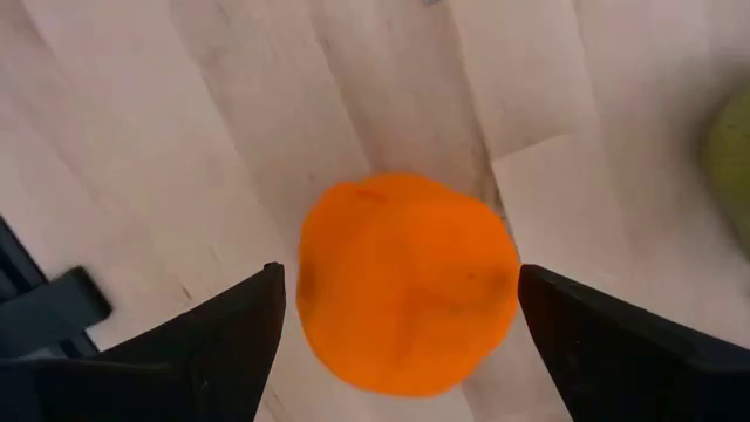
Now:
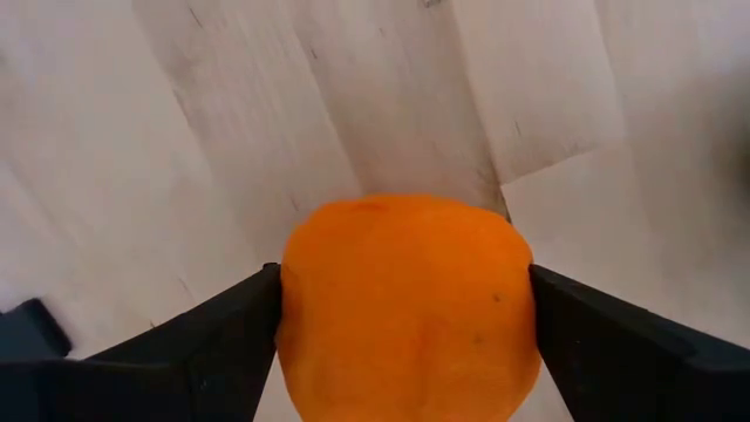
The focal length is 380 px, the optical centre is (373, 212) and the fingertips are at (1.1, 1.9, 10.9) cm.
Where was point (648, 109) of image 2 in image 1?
[616, 97]
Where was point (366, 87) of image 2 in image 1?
[373, 74]
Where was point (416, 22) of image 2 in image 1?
[418, 20]
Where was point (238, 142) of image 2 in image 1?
[261, 124]
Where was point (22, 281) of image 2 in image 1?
[67, 251]
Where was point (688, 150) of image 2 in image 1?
[649, 132]
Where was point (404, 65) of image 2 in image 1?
[408, 57]
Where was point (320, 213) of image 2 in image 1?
[329, 197]
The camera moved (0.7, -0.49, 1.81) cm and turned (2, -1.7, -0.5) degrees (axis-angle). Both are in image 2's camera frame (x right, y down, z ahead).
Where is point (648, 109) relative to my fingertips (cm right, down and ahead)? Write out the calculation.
In image 1: (616, 97)
Lens distortion: small
With the camera's turn undone = (616, 97) rotated by (-2, 1.7, 0.5) degrees = (631, 111)
Disparity in x = 631 - 648 = -17 px
Pixels from centre = 631 - 373 = 258 px
Depth = (focal length × move right - pixels from centre × move ahead) / disparity = (380 × 0.7 - 258 × 1.81) / (-17) = (266 - 466.98) / (-17) = -200.98 / (-17) = 11.8 cm
Right of the camera ≈ 8.7 cm
Down from the camera ≈ -3.2 cm
From the fingertips = (right, down, depth) - fingertips = (8.7, -3.2, 11.8) - (1.1, 1.9, 10.9) = (7.6, -5.1, 0.9) cm
Between the fingers? no
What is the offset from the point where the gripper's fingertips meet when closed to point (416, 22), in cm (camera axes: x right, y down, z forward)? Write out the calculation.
In image 1: (418, 20)
Lens distortion: small
With the camera's turn undone = (418, 20) rotated by (-2, 1.7, 0.5) degrees = (430, 36)
Disparity in x = 430 - 416 = 14 px
Pixels from centre = 430 - 373 = 57 px
Depth = (focal length × move right - pixels from centre × move ahead) / disparity = (380 × 0.7 - 57 × 1.81) / 14 = (266 - 103.17) / 14 = 162.83 / 14 = 11.6 cm
Right of the camera = (x - centre x) × depth / focal length = (416 - 373) × 11.6 / 380 = 1.3 cm
Down from the camera = (y - centre y) × depth / focal length = (22 - 212) × 11.6 / 380 = -5.8 cm
From the fingertips = (right, down, depth) - fingertips = (1.3, -5.8, 11.6) - (1.1, 1.9, 10.9) = (0.2, -7.7, 0.7) cm
Between the fingers? no
